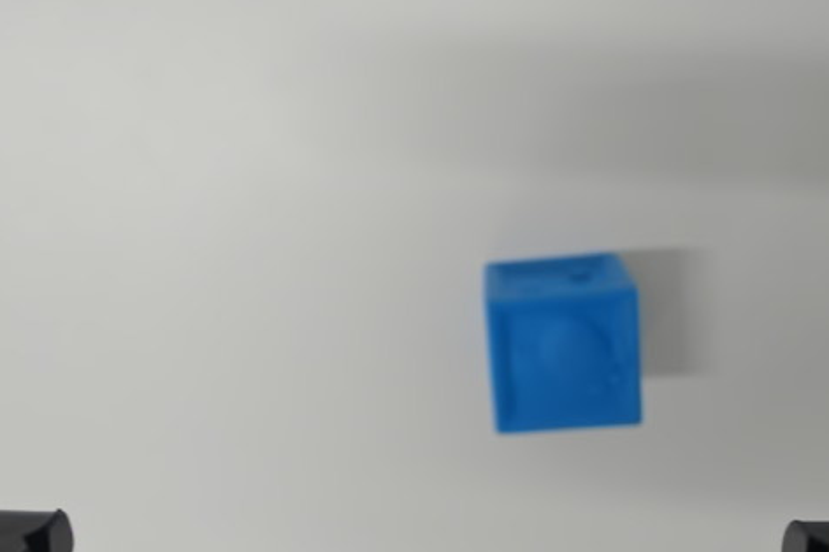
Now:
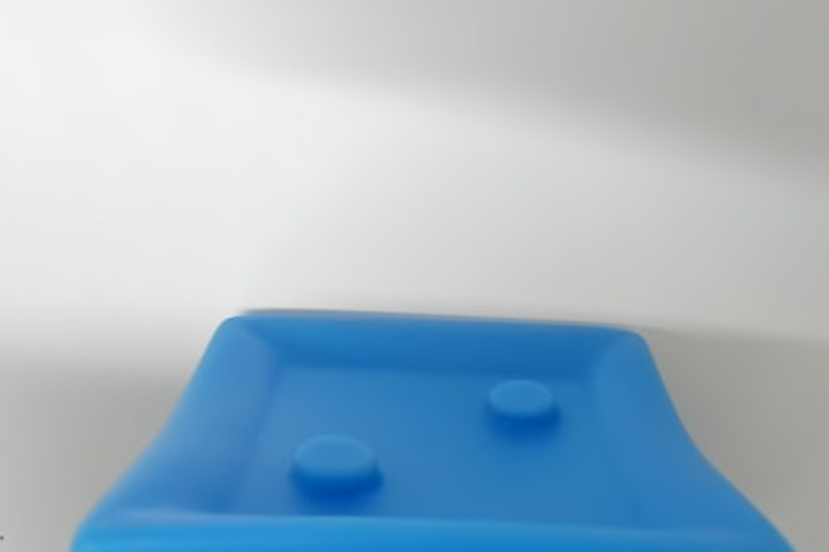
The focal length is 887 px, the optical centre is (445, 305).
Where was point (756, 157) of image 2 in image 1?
[641, 194]
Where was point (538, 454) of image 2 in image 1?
[584, 280]
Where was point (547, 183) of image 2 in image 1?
[579, 210]
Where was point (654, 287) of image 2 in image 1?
[617, 237]
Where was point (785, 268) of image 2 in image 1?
[656, 226]
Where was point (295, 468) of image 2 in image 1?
[528, 287]
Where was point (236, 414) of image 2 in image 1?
[506, 281]
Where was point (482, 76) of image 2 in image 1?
[555, 182]
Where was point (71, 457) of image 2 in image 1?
[440, 317]
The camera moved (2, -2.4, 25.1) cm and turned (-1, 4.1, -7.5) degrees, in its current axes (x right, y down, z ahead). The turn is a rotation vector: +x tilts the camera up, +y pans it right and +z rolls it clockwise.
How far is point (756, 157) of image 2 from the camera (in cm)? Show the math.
Same point in image 1: (641, 194)
Lens distortion: small
With the camera's turn undone = (641, 194) rotated by (1, -4.1, 7.5) degrees = (589, 202)
Disparity in x = 589 - 756 = -167 px
Pixels from centre = 589 - 445 = 144 px
Depth = (focal length × move right - pixels from centre × move ahead) / disparity = (887 × 2 - 144 × 25.1) / (-167) = (1774 - 3614.4) / (-167) = -1840.4 / (-167) = 11.0 cm
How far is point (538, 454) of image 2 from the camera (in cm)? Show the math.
Same point in image 1: (584, 280)
Lens distortion: small
With the camera's turn undone = (584, 280) rotated by (1, -4.1, 7.5) degrees = (523, 279)
Disparity in y = 279 - 454 = -175 px
Pixels from centre = 279 - 305 = -26 px
Depth = (focal length × move down - pixels from centre × move ahead) / disparity = (887 × (-2.4) - (-26) × 25.1) / (-175) = (-2128.8 - (-652.6)) / (-175) = -1476.2 / (-175) = 8.4 cm
